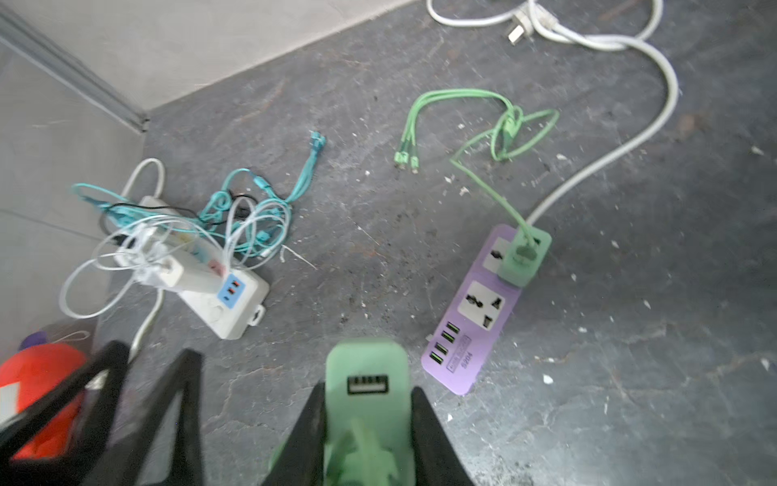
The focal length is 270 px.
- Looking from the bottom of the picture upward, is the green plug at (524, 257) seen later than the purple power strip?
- yes
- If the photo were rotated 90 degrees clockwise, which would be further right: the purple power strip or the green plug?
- the green plug
